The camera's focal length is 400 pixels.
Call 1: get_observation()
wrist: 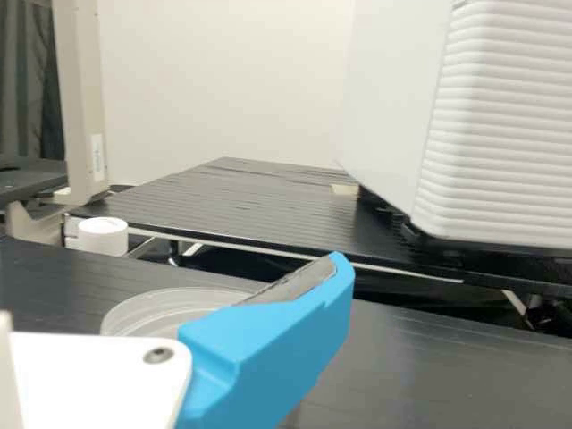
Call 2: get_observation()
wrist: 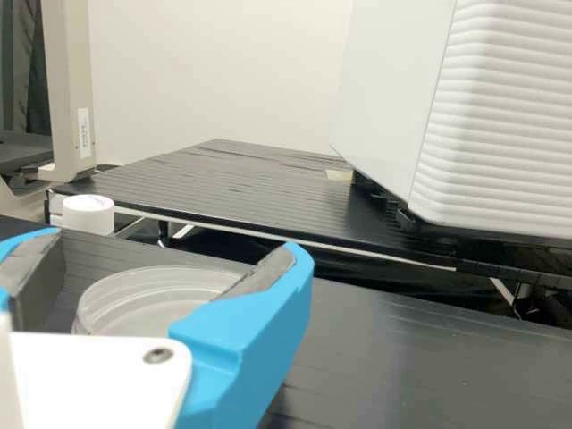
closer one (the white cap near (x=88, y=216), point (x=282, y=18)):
The white cap near (x=88, y=216).
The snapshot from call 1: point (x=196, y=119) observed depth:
1194 mm.
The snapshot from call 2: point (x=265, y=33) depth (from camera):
1089 mm.
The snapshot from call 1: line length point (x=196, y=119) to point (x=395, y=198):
934 mm.
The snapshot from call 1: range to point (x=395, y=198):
376 mm.
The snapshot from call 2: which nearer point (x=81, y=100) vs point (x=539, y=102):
Point (x=539, y=102).
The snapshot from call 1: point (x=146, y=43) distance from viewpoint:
1170 mm.
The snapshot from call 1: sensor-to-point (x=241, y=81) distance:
1141 mm.
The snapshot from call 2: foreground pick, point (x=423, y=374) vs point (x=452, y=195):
Point (x=423, y=374).
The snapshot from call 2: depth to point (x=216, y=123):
1184 mm.
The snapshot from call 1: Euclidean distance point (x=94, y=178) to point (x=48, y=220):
62 mm.
